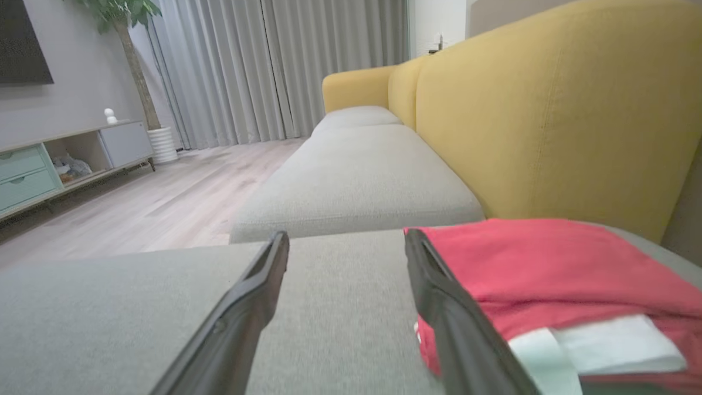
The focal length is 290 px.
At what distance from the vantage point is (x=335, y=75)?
2.790 meters

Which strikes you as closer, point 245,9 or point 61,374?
point 61,374

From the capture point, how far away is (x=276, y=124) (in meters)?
3.618

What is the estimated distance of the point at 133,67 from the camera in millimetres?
2748

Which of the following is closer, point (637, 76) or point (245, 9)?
point (637, 76)

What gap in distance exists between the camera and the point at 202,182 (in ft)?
7.150

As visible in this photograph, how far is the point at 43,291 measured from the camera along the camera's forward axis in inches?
13.84

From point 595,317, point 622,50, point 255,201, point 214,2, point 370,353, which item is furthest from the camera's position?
point 214,2

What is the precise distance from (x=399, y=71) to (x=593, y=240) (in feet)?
6.771

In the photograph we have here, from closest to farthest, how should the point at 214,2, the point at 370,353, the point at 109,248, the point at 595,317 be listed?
the point at 595,317 → the point at 370,353 → the point at 109,248 → the point at 214,2

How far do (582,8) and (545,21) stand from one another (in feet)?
0.192

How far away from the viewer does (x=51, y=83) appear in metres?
2.062

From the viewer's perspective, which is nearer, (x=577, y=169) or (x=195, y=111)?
(x=577, y=169)

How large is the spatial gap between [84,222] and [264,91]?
94.30 inches

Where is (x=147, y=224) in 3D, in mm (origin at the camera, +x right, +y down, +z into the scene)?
(-1106, 145, 1518)

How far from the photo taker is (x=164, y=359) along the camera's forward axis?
22.6 centimetres

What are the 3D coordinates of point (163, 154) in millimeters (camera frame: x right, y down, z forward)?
(-1952, -454, 2968)

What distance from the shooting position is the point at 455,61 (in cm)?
92.0

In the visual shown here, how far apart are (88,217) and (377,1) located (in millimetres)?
3278

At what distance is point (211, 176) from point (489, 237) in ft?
7.983

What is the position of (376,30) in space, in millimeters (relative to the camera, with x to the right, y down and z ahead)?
(274, -1833, 3280)

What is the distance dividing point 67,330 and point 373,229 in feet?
1.501

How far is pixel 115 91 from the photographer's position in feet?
9.079
